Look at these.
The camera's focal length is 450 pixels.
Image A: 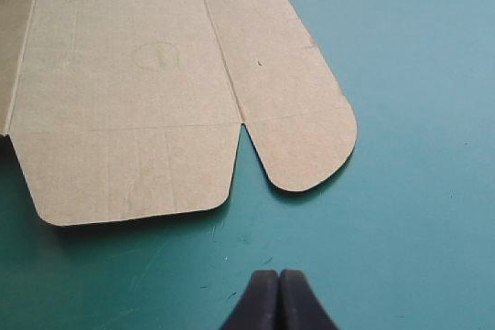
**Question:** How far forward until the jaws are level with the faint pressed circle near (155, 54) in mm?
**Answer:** Around 365 millimeters.

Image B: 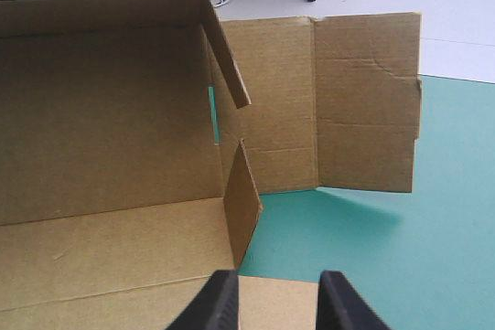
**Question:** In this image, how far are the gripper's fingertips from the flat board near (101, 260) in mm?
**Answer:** Around 345 millimeters.

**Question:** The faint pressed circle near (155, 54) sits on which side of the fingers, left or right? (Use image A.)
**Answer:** Left.

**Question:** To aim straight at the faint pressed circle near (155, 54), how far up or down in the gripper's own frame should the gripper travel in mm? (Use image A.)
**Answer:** 34 millimeters up.

